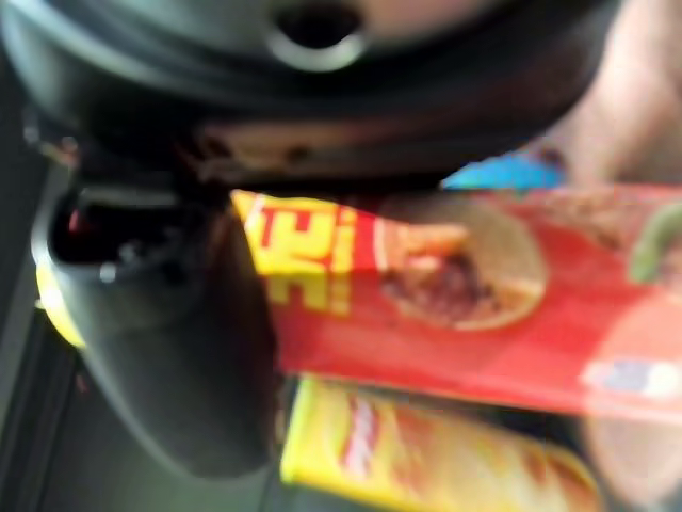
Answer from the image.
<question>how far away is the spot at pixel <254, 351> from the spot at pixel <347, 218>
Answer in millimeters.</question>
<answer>39</answer>
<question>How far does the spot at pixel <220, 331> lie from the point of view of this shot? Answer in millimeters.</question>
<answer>63</answer>
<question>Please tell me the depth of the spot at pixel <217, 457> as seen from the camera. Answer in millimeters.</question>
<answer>82</answer>
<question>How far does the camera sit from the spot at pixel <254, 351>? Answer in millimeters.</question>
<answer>75</answer>
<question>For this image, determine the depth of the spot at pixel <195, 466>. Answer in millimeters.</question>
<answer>82</answer>
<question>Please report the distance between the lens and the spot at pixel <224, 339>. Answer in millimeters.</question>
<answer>65</answer>
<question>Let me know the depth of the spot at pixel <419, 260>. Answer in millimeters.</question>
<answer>81</answer>
